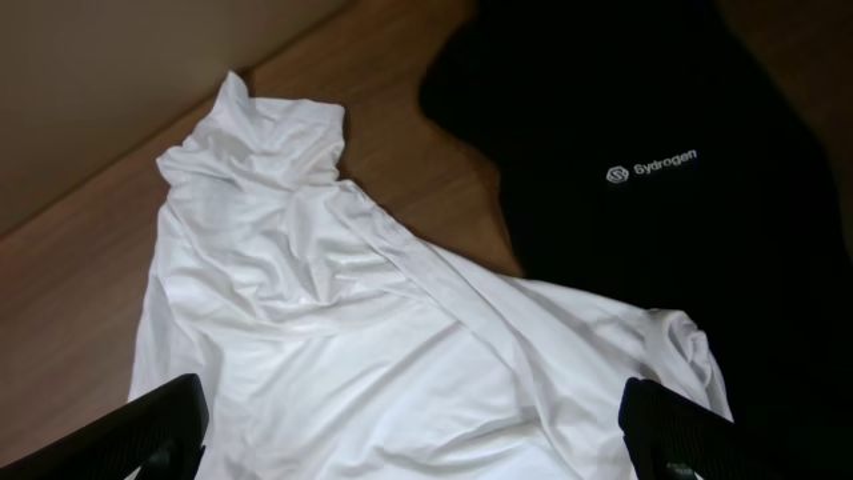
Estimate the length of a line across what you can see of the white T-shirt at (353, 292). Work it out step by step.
Actual span ≈ 55.5 cm
Edges: (151, 268), (704, 335)
Apparent span = √((704 − 151)² + (335 − 268)²) = 557 px
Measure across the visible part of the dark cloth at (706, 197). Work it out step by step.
Actual span ≈ 24.3 cm
Edges: (586, 290), (802, 125)
Apparent span = √((802 − 586)² + (290 − 125)²) = 272 px
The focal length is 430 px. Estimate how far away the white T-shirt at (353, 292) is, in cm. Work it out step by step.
Depth = focal length × actual span / apparent span = 430 × 55.5 / 557 = 42.8 cm
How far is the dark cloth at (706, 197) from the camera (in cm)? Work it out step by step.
Depth = focal length × actual span / apparent span = 430 × 24.3 / 272 = 38.4 cm
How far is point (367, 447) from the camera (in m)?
0.44
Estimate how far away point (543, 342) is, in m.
0.40
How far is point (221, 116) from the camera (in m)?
0.49
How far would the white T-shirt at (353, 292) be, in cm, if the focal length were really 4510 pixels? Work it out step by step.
Depth = focal length × actual span / apparent span = 4510 × 55.5 / 557 = 449.4 cm
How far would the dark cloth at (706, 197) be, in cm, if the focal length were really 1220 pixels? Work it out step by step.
Depth = focal length × actual span / apparent span = 1220 × 24.3 / 272 = 109.0 cm
